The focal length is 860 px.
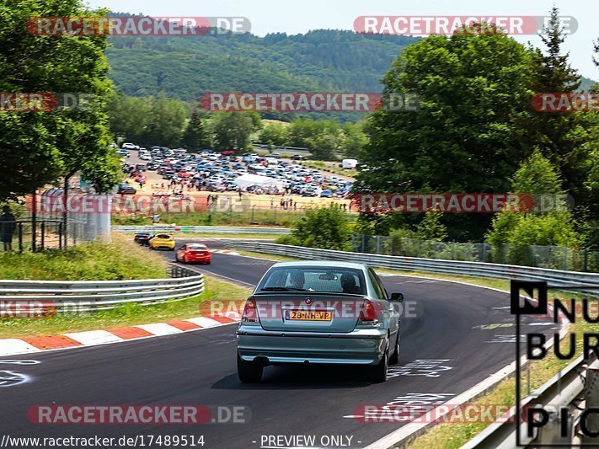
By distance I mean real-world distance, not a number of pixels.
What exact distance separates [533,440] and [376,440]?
2909mm

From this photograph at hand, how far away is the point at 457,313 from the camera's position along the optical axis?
21623mm

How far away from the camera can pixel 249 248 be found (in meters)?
65.1

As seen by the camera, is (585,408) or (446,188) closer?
(585,408)

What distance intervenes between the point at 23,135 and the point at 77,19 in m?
4.34

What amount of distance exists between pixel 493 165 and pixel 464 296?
2824 cm

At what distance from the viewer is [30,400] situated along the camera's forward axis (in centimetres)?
908

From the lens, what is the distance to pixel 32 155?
24.2m

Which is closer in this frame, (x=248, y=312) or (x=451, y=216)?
(x=248, y=312)

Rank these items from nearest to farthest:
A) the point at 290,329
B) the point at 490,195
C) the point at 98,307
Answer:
the point at 290,329, the point at 98,307, the point at 490,195

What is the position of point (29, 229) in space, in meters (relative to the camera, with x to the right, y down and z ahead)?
(-7.46, 0.14, 23.77)

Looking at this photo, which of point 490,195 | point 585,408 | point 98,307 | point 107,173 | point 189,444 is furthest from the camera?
point 490,195

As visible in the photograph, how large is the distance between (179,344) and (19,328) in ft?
12.0

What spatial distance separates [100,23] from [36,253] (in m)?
7.72

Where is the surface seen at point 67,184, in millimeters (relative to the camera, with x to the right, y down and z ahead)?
(-7613, -1301, 28221)

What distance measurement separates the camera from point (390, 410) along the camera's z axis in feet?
29.0

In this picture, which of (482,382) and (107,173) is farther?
(107,173)

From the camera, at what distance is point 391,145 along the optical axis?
5623 centimetres

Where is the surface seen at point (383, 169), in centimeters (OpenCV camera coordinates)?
(555, -361, 5642)

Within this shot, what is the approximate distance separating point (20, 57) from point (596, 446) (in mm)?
22750

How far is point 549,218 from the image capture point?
3981cm

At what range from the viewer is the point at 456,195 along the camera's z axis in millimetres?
53264

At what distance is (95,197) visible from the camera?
99.7ft
